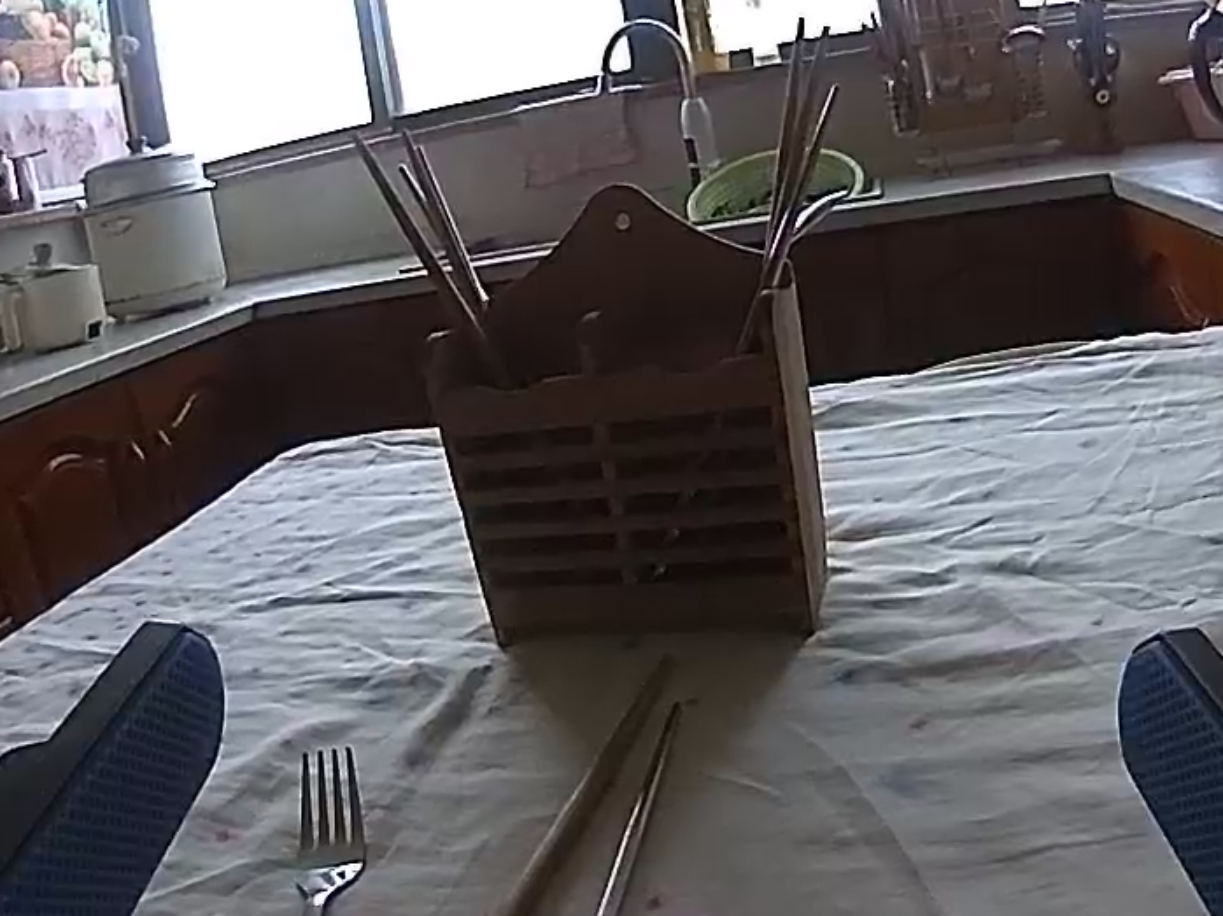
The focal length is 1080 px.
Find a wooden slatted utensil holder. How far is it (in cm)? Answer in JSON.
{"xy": [636, 487], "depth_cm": 42.8}
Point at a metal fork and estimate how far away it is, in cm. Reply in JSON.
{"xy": [335, 843], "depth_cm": 31.3}
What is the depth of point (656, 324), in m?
0.468
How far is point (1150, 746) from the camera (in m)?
0.098
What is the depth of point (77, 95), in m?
2.314
